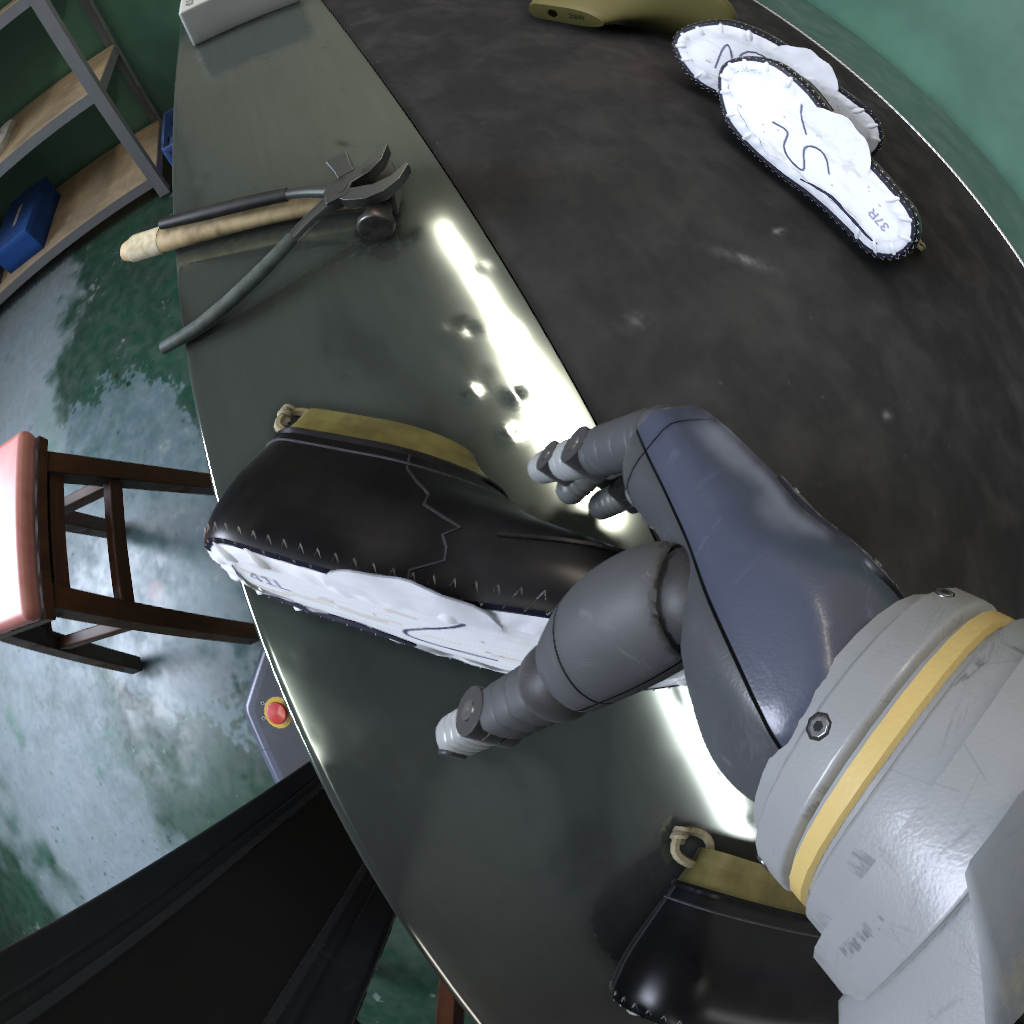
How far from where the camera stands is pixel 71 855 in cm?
76.2

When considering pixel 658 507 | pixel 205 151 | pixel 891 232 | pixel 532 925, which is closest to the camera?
pixel 658 507

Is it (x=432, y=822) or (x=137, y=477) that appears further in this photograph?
(x=137, y=477)

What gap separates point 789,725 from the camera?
62 mm

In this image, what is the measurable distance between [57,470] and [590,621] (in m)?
0.780

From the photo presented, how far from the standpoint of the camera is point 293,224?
0.316m

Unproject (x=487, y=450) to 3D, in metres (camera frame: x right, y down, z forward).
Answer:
(-0.014, -0.034, 0.279)

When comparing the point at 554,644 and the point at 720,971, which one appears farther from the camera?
the point at 720,971

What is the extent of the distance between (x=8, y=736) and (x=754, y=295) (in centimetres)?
184.3

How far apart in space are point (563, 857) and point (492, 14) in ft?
2.625

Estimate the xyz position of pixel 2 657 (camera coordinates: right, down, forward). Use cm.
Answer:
(-142.7, 40.8, 86.7)

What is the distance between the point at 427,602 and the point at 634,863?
0.655 ft

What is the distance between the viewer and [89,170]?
1.117 meters

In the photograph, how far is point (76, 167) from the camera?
1.103 m

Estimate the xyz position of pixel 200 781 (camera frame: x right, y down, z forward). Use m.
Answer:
(-0.667, 0.577, 0.839)

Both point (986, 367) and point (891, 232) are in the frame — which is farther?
point (986, 367)

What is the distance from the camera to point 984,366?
1.004 feet

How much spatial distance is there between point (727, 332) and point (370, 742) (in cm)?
33.0

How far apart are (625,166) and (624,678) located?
1.285 feet

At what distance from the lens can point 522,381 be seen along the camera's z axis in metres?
0.288

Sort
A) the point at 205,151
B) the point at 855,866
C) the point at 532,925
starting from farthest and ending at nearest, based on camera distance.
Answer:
the point at 205,151 > the point at 532,925 > the point at 855,866

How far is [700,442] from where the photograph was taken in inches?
4.41

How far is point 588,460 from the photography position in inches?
6.69
